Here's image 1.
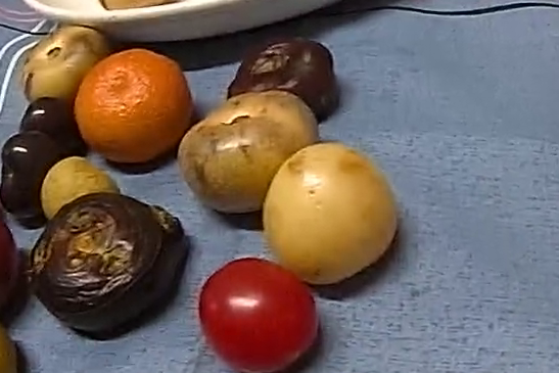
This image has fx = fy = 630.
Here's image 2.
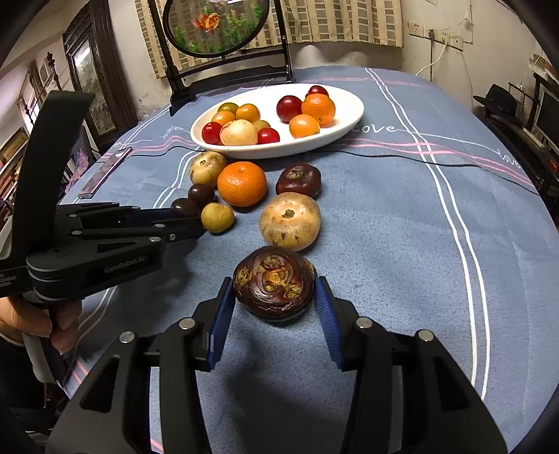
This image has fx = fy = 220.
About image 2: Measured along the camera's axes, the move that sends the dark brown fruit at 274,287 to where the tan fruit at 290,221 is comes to 1 cm right, 3 cm up and 4 cm forward.
